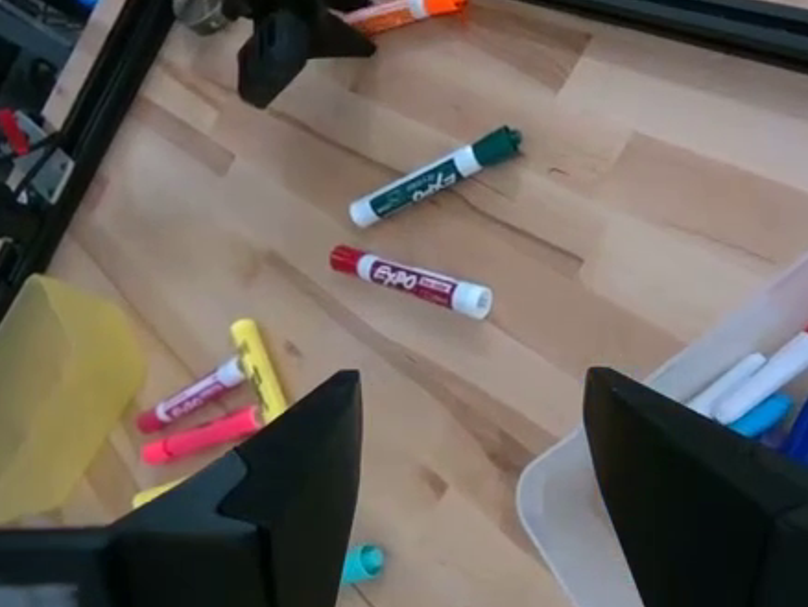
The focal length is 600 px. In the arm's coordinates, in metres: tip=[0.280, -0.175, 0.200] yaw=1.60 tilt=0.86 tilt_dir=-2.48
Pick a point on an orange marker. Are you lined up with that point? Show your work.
Orange marker: pixel (380, 17)
Going straight down, the gripper lands at: (703, 451)
Offset right in the image ≈ -0.176 m
Offset up in the image ≈ 0.308 m
Image right, in the arm's axes = (cos(yaw), sin(yaw)) = (cos(1.60), sin(1.60)) = (-0.029, 1.000)
Image up, in the arm's axes = (-sin(yaw), cos(yaw)) = (-1.000, -0.029)
Move = offset right × image right + offset up × image up = -0.176 × (-0.029, 1.000) + 0.308 × (-1.000, -0.029) = (-0.303, -0.185) m
New position = tip + move = (0.280, -0.175) + (-0.303, -0.185) = (-0.023, -0.360) m
Length of the move = √((-0.303)² + (-0.185)²) = 0.355 m
Lined up (within 0.02 m)? 0.355 ≥ 0.02, so no
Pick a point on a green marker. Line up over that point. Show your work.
Green marker: pixel (495, 148)
Going straight down, the gripper lands at: (703, 451)
Offset right in the image ≈ -0.089 m
Offset up in the image ≈ 0.174 m
Image right, in the arm's axes = (cos(yaw), sin(yaw)) = (cos(1.60), sin(1.60)) = (-0.029, 1.000)
Image up, in the arm's axes = (-sin(yaw), cos(yaw)) = (-1.000, -0.029)
Move = offset right × image right + offset up × image up = -0.089 × (-0.029, 1.000) + 0.174 × (-1.000, -0.029) = (-0.171, -0.094) m
New position = tip + move = (0.280, -0.175) + (-0.171, -0.094) = (0.109, -0.269) m
Length of the move = √((-0.171)² + (-0.094)²) = 0.195 m
Lined up already (within 0.02 m)? 0.195 ≥ 0.02, so no
